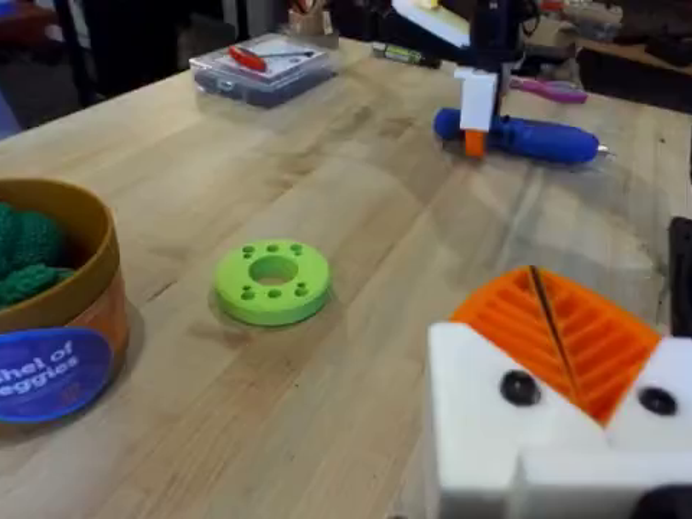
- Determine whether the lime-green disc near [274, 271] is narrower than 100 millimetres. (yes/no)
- yes
